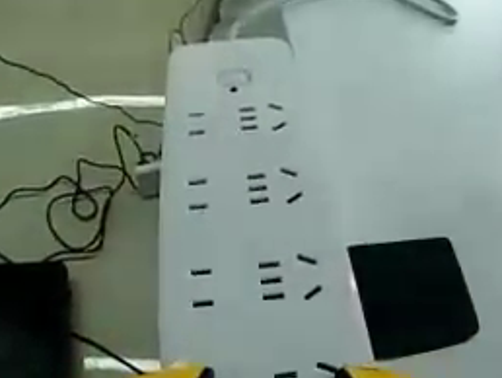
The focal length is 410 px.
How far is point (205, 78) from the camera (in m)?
0.21
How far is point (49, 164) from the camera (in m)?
1.08
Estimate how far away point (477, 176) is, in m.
0.21
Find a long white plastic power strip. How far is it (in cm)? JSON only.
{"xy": [248, 234], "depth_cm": 15.6}
